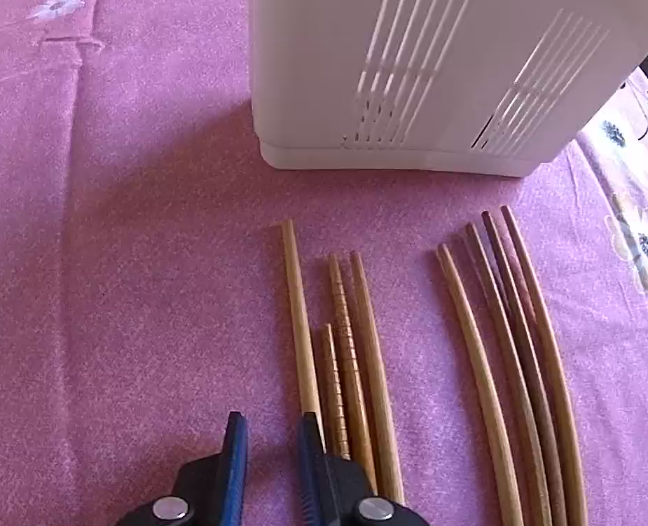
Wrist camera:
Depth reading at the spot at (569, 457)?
The distance from the camera to the spot at (569, 457) comes out to 137 millimeters.
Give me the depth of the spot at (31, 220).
The depth at the spot at (31, 220) is 145 millimeters.
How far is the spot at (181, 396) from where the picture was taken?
From the lens, the spot at (181, 396) is about 128 millimeters away.
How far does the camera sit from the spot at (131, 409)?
The range from the camera to the spot at (131, 409) is 123 millimeters.
